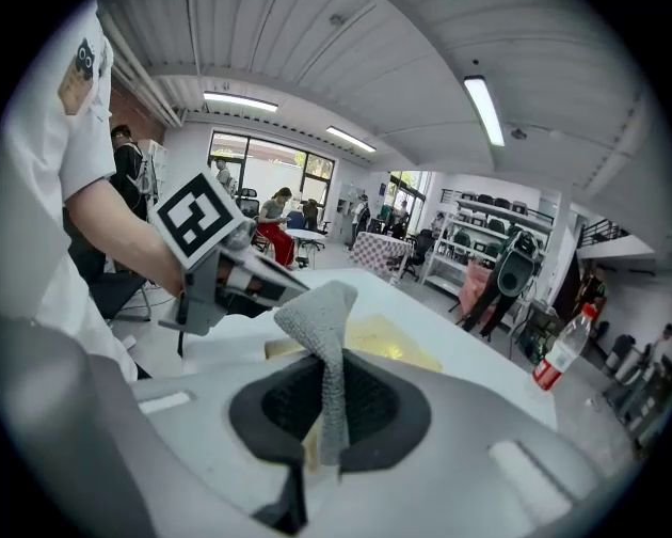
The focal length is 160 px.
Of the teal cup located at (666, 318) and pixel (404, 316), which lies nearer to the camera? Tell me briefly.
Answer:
There isn't a teal cup in this view.
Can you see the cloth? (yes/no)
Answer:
Yes
